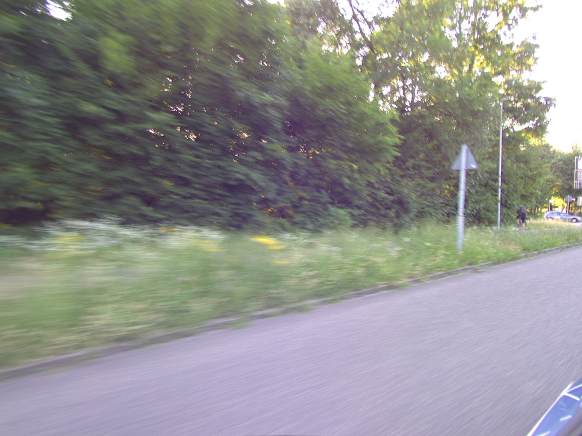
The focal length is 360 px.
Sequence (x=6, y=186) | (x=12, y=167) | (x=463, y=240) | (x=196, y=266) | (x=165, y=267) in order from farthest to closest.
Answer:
(x=463, y=240), (x=6, y=186), (x=12, y=167), (x=196, y=266), (x=165, y=267)

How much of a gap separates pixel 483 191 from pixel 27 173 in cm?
2413

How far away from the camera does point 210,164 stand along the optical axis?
10.6 metres

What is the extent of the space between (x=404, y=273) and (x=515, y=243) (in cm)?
805

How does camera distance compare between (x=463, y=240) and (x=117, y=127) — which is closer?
(x=117, y=127)

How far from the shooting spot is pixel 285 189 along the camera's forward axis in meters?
13.2

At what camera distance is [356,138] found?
13599 mm

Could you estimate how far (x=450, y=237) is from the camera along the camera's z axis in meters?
10.2

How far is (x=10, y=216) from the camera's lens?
1590 centimetres

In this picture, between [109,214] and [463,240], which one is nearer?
[109,214]

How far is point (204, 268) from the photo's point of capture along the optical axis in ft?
19.2

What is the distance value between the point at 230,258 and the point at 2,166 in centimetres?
702

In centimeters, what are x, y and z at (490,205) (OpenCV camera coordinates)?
(1379, -83, 2518)

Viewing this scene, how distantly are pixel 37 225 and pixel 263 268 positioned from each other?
6269 millimetres

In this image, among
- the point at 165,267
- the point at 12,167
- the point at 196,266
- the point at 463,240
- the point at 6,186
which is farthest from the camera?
the point at 463,240

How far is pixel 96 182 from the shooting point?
926 centimetres

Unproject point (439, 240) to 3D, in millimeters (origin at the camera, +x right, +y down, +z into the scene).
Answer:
(4460, 642, 10965)

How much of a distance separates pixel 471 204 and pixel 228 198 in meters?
16.8

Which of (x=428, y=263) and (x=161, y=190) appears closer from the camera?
(x=428, y=263)

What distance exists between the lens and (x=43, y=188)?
8696mm

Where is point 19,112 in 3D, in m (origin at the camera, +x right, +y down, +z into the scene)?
(-6.58, -2.45, 8.61)

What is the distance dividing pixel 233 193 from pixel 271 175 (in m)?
1.38

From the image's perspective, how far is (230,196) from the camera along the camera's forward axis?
11.3 m
